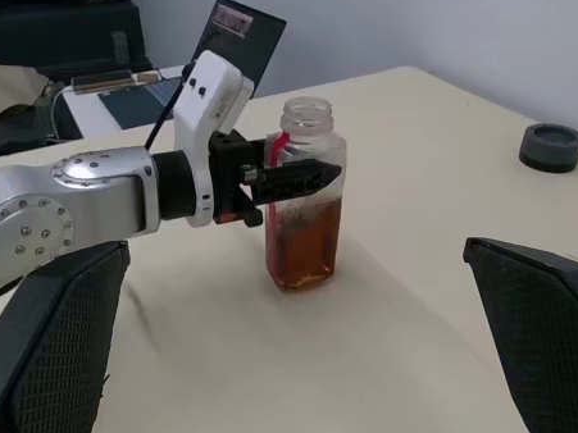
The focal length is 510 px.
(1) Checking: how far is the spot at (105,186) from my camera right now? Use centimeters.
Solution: about 29.2 centimeters
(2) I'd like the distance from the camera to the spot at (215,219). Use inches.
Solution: about 13.5 inches
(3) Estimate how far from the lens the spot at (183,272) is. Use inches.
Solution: about 17.4 inches
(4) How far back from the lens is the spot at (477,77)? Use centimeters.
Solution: about 77.8 centimeters
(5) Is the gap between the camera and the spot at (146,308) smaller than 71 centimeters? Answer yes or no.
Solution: yes
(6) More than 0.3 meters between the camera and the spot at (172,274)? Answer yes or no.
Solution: yes
